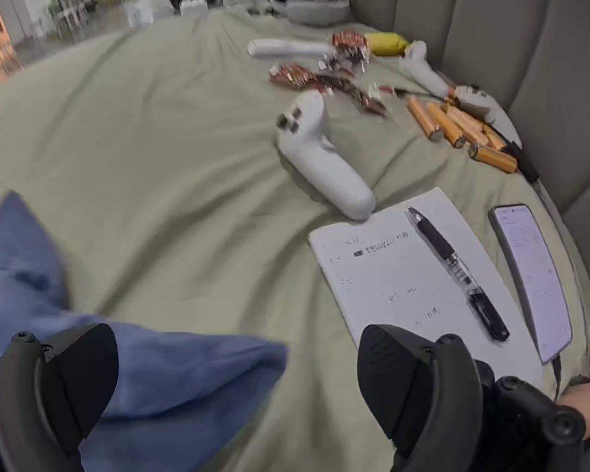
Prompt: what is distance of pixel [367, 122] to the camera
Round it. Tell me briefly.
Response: About 11 in from the camera.

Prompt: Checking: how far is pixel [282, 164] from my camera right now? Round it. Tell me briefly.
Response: The camera is 9 in from pixel [282, 164].

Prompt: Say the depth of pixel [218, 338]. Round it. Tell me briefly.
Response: 5 in, roughly.

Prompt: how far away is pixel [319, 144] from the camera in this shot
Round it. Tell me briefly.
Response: Estimated at 8 in.

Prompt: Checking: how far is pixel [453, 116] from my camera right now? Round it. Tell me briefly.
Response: Around 11 in.

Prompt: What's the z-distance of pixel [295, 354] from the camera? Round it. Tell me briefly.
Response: Somewhere near 6 in.

